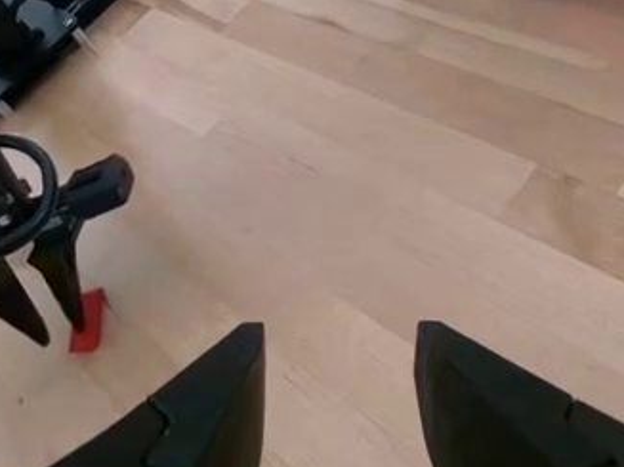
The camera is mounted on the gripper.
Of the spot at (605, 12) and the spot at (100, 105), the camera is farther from the spot at (100, 105).
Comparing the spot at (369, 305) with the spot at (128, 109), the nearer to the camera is the spot at (369, 305).
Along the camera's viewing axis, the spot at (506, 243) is 370 mm out.
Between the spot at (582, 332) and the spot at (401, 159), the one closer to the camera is the spot at (582, 332).
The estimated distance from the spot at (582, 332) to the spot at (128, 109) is 412 mm.
